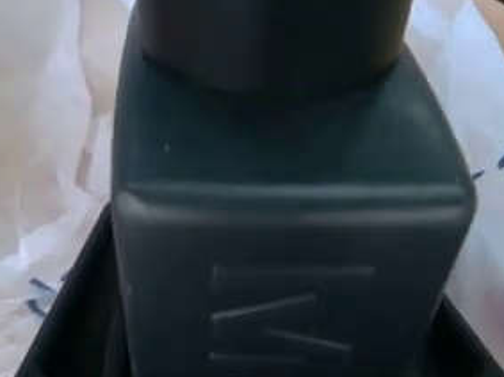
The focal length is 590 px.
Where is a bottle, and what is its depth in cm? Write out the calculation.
Pixel: (296, 196)
Edges: (114, 217), (471, 217)
Size in the image = 471 - 114 = 357 px
True size ≈ 3.3 cm
Depth = focal length * true size / size in the image = 590 * 3.3 / 357 = 5.5 cm
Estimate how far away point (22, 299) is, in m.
0.170
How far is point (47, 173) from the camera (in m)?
0.207
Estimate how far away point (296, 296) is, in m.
0.060
